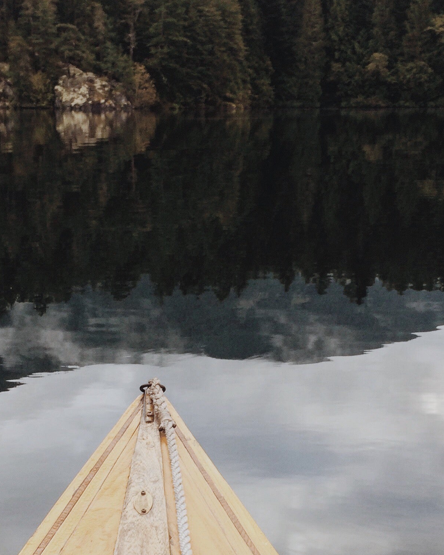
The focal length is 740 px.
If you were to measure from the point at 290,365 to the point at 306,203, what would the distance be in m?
11.6

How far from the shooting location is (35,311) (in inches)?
448

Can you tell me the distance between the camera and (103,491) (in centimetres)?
392

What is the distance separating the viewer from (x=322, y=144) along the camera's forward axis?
1525 inches

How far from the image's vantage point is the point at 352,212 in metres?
19.3

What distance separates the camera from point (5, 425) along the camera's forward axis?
7.22m

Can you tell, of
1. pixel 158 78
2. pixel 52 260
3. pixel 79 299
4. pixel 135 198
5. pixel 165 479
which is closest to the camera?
pixel 165 479

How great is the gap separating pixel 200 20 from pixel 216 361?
230ft

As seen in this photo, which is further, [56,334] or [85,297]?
[85,297]

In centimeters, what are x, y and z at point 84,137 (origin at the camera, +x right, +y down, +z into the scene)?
(-778, -776, 4231)

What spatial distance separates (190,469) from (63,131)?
4406 centimetres

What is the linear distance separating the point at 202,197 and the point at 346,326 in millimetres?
10534

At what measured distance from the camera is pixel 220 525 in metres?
3.66

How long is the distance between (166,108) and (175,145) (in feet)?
132

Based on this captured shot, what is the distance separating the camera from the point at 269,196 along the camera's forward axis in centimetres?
2156

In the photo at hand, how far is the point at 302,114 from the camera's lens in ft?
233

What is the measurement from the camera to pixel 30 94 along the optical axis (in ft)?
221

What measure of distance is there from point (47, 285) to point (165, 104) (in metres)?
65.7

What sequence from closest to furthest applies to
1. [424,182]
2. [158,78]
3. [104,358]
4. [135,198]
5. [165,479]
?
[165,479] → [104,358] → [135,198] → [424,182] → [158,78]

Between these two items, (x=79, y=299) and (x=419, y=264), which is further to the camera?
(x=419, y=264)

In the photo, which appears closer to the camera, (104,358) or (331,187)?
(104,358)

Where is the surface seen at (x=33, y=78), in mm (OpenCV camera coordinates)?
(-16753, -17340, 66768)

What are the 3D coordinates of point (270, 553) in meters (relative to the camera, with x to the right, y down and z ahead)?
(0.25, 1.42, 3.68)
